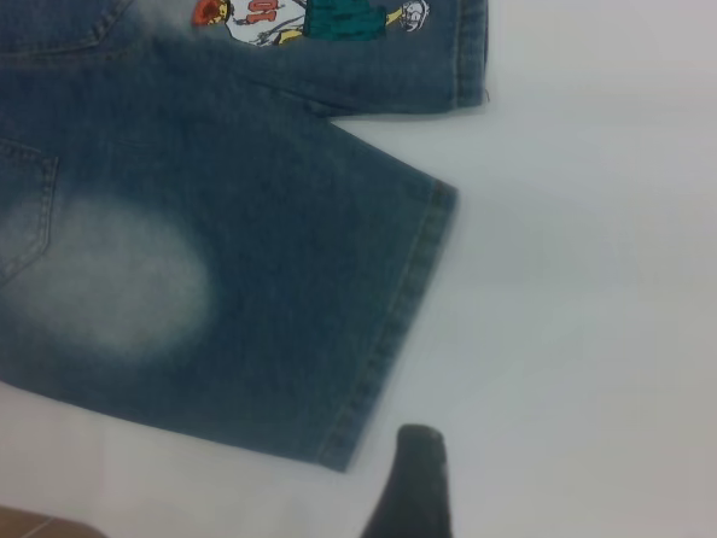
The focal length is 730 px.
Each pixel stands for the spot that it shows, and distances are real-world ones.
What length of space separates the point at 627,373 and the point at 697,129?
0.511 ft

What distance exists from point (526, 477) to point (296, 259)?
0.601 ft

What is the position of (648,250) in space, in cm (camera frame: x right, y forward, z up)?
(16.5, 41.9, 1.1)

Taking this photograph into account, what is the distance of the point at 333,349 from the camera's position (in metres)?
0.428

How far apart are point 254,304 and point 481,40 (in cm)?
22.8

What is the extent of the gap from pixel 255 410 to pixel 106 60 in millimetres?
277

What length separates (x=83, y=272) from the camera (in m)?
0.475

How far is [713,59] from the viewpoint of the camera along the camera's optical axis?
0.454m

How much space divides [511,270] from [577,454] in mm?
108

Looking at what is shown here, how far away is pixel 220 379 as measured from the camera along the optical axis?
1.427 feet

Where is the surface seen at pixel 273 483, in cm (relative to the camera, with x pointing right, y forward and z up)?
(-4.8, 41.1, -12.0)

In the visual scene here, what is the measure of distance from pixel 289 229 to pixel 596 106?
205 millimetres

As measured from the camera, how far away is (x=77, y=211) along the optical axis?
48.7 centimetres

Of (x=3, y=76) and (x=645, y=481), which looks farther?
(x=3, y=76)

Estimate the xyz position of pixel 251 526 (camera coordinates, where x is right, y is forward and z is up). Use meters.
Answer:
(-0.059, 0.406, -0.142)

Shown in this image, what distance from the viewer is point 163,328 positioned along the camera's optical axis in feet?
1.485

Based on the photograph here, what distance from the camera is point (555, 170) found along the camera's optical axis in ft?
1.461

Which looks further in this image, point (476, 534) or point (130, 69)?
point (130, 69)

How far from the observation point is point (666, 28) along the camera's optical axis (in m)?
0.467

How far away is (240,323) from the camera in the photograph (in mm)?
444
